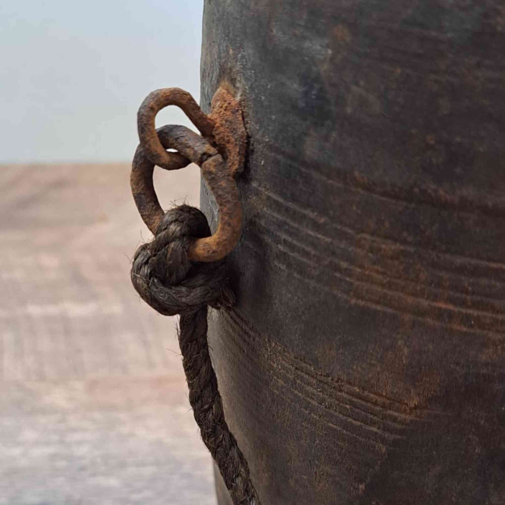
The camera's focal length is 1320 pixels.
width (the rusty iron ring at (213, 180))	3.5 cm
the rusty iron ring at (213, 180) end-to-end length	4.9 cm
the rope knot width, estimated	3.7 cm
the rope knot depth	47.5 cm
